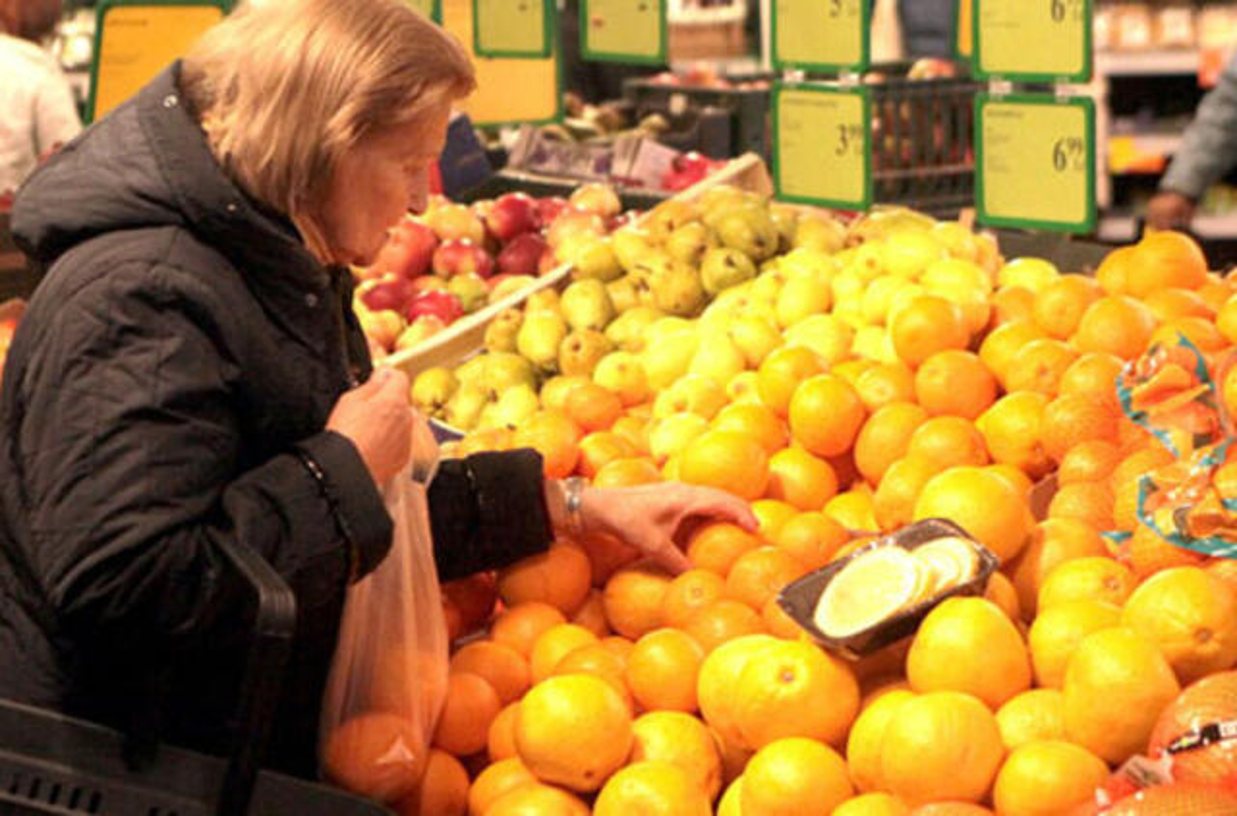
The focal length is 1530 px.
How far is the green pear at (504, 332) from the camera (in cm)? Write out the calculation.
Opposite edges: (514, 309), (501, 351)
True size ~ 10.5 cm
Size in pixels = sqrt((514 - 501)**2 + (351 - 309)**2) = 44 px
Distance from the camera = focal length * true size / size in pixels = 1530 * 10.5 / 44 = 365.1 cm
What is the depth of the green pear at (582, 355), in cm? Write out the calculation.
Opposite edges: (559, 349), (615, 349)
True size ~ 12.6 cm
Size in pixels = 615 - 559 = 56 px
Distance from the camera = focal length * true size / size in pixels = 1530 * 12.6 / 56 = 344.2 cm
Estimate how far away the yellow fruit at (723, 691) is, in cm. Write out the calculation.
Opposite edges: (767, 634), (735, 747)
True size ~ 14.4 cm
Size in pixels = sqrt((767 - 735)**2 + (747 - 634)**2) = 117 px
Distance from the camera = focal length * true size / size in pixels = 1530 * 14.4 / 117 = 188.3 cm
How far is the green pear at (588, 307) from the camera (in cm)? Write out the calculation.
Opposite edges: (560, 308), (615, 308)
True size ~ 13.2 cm
Size in pixels = 615 - 560 = 55 px
Distance from the camera = focal length * true size / size in pixels = 1530 * 13.2 / 55 = 367.2 cm
